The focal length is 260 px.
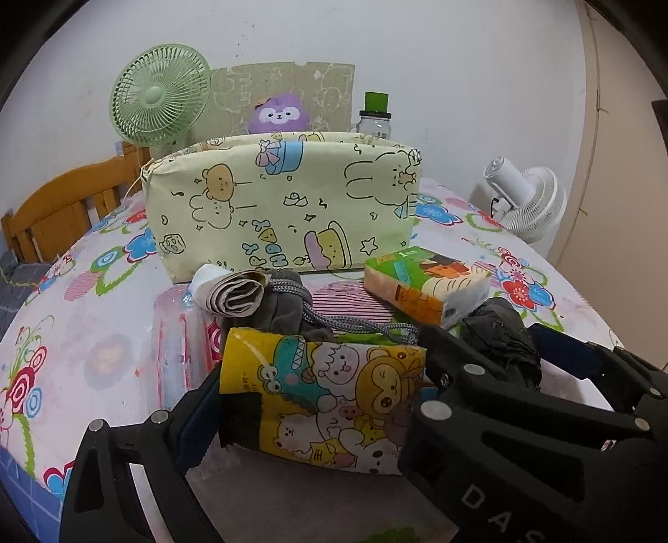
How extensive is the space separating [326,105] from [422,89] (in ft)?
0.923

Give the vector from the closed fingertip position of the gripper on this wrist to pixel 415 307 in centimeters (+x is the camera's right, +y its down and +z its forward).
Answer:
(4.5, -2.6, 1.0)

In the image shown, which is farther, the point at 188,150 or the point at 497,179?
the point at 497,179

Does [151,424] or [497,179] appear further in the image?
[497,179]

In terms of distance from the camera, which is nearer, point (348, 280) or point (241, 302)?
point (241, 302)

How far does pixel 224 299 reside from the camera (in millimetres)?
111

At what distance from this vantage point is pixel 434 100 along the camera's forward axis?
547 millimetres

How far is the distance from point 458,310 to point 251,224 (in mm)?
138

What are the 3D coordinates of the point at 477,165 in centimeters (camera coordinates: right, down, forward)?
(47.2, -42.5, 69.1)

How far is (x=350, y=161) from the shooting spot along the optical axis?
145mm

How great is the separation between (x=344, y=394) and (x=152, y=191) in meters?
0.163

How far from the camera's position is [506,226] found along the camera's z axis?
634mm

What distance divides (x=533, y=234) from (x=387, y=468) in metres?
0.760

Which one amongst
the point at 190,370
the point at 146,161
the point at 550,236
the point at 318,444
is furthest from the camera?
the point at 550,236

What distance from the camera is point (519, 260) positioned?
0.797ft

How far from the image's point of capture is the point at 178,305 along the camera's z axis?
6.40 inches

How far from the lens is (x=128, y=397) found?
3.96 inches

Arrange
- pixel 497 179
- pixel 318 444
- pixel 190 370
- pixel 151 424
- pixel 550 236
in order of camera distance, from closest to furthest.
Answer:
1. pixel 151 424
2. pixel 318 444
3. pixel 190 370
4. pixel 497 179
5. pixel 550 236

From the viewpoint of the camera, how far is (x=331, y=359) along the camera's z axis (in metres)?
0.084

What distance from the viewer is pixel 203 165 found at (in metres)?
0.126

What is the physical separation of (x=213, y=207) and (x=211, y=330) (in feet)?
0.255

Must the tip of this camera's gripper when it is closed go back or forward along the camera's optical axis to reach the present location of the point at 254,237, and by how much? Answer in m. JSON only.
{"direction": "forward", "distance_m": 0.036}

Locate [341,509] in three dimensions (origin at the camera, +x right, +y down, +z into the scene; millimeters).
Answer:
(2, 86, 75)

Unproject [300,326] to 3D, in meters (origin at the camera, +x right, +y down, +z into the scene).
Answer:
(-0.017, 0.016, 0.120)

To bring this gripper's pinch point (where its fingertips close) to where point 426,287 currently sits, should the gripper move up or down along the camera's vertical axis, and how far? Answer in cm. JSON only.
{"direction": "up", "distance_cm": 3.7}

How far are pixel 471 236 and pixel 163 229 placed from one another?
0.316 meters

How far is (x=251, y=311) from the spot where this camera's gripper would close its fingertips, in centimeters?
5.0
